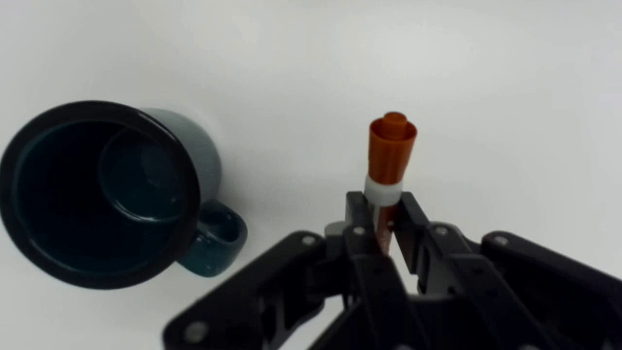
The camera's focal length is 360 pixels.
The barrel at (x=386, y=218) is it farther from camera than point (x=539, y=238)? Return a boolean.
false
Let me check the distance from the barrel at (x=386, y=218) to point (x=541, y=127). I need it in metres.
0.204 metres
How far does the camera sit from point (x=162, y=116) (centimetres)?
23.4 centimetres
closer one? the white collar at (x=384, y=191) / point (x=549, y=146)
the white collar at (x=384, y=191)
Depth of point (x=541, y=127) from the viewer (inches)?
11.3 inches
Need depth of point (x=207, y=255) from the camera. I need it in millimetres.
212 millimetres
